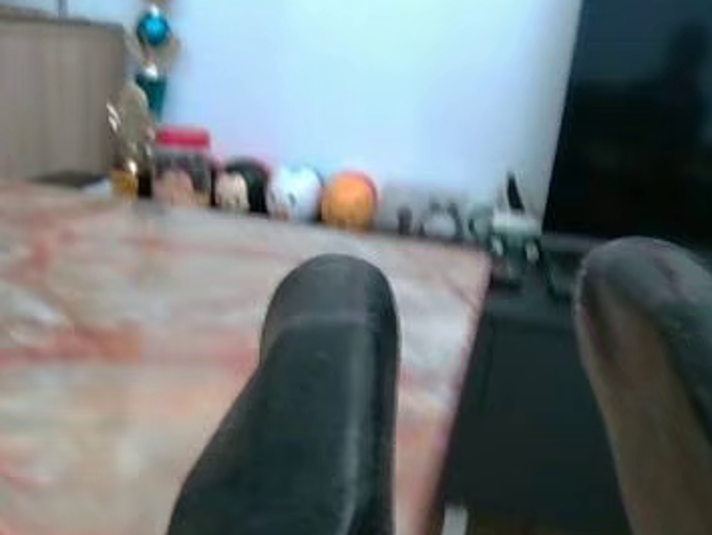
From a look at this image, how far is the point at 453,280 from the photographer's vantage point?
0.766 meters

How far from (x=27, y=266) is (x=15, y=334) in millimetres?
153

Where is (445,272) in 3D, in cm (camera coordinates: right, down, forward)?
(8.7, 0.6, 78.6)

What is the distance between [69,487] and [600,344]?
1.106 feet

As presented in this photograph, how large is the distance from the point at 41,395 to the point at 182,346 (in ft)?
0.348

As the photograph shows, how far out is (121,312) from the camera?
0.597 meters

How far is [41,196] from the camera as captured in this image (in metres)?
0.915

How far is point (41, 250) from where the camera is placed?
28.55 inches

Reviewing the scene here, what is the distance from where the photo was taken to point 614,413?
90 millimetres

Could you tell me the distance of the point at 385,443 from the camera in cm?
6.8

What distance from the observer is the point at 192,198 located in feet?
4.946

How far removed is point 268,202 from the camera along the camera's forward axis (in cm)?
155.8

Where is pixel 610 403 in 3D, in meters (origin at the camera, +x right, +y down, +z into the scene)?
(0.029, 0.016, 0.091)

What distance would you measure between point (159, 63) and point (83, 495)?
1.366 m

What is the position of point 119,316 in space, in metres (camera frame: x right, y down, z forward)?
(-0.168, 0.036, 0.588)

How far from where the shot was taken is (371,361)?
0.075 m

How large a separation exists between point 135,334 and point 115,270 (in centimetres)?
14.8
